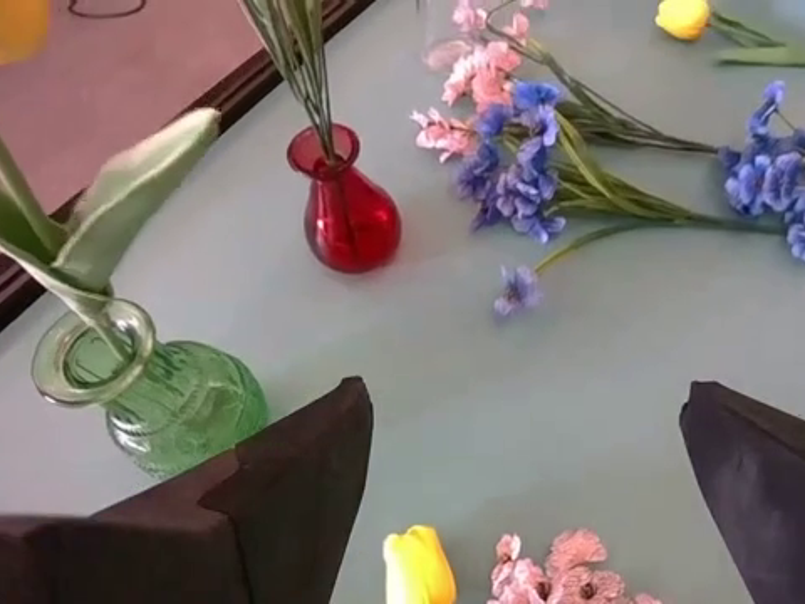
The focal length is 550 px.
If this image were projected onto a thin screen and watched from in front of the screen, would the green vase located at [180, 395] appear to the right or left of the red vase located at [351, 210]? left
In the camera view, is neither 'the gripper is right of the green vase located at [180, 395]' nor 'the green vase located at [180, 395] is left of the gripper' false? yes
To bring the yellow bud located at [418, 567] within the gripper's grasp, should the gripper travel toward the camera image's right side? no
